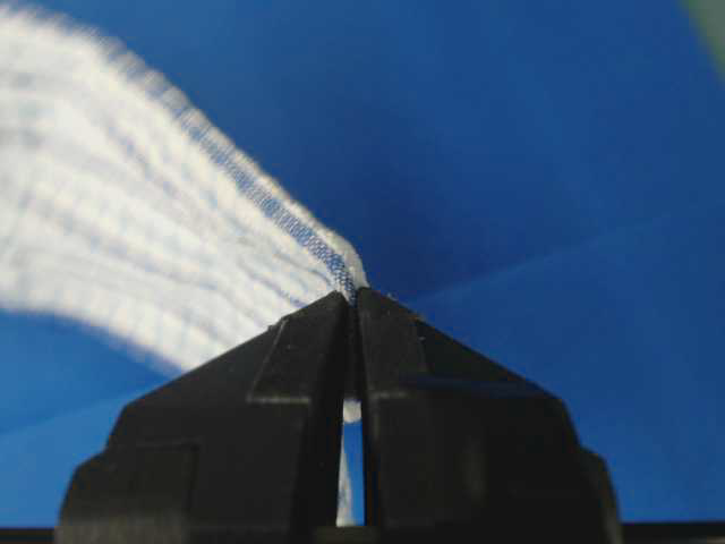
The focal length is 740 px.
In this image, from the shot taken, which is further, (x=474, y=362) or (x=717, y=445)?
(x=717, y=445)

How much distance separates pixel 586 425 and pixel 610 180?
12.1 centimetres

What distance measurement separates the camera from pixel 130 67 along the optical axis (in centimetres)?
39.5

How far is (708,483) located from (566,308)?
0.094 m

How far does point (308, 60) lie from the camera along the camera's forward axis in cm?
39.3

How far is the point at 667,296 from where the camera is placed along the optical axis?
0.340 meters

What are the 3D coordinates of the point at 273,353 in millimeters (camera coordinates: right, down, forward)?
(-12, 10, 103)

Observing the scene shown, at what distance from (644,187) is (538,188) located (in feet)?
0.167

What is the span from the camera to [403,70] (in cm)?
38.8

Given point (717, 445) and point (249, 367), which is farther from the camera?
point (717, 445)

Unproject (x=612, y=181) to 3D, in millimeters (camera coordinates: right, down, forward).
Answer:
(125, -49, 360)

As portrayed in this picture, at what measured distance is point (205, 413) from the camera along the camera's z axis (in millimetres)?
78

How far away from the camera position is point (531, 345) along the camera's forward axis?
0.335m

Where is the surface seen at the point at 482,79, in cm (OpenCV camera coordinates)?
(6.5, -10.6, 38.3)

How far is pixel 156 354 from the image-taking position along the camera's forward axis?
33.8 cm

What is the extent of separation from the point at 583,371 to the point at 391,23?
0.689 feet

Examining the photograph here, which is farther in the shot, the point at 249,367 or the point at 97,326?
the point at 97,326

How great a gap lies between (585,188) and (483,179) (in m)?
0.050

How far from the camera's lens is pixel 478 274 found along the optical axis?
348 millimetres

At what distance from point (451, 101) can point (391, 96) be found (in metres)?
0.031

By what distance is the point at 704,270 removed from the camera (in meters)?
0.344
